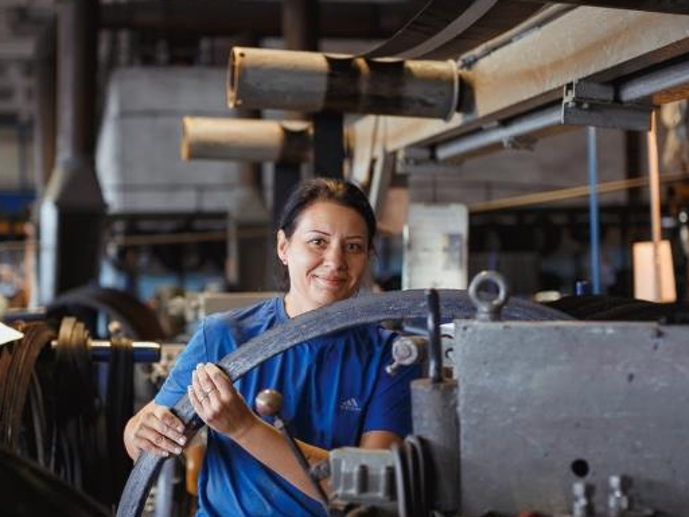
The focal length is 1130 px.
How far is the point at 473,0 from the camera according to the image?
2.37 metres

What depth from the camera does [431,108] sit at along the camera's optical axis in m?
3.11

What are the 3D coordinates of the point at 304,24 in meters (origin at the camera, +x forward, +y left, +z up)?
(7.67, 0.27, 1.57)

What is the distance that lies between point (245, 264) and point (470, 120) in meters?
7.21

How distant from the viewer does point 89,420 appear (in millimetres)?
3800

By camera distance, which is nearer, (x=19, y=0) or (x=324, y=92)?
(x=324, y=92)

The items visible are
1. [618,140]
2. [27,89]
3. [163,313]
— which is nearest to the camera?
[163,313]

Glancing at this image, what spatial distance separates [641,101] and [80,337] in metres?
2.04

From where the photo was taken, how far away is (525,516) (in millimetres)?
1208

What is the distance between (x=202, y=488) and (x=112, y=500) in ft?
6.37

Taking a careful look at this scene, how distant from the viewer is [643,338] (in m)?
1.25

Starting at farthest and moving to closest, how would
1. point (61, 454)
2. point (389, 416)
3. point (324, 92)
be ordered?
point (61, 454)
point (324, 92)
point (389, 416)

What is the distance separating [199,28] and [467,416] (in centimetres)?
872

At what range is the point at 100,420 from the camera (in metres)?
3.86

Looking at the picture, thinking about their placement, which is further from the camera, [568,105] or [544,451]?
[568,105]

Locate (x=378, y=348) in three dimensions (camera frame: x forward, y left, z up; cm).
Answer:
(209, -6, -16)

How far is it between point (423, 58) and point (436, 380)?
1.86 m

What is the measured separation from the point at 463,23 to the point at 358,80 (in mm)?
495

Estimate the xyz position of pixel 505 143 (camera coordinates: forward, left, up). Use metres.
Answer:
(3.18, -0.45, 0.32)

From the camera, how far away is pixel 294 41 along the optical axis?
773 centimetres

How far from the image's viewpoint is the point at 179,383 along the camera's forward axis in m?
2.03

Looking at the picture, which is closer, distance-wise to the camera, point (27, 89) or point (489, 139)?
point (489, 139)

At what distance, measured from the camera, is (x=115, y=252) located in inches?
514
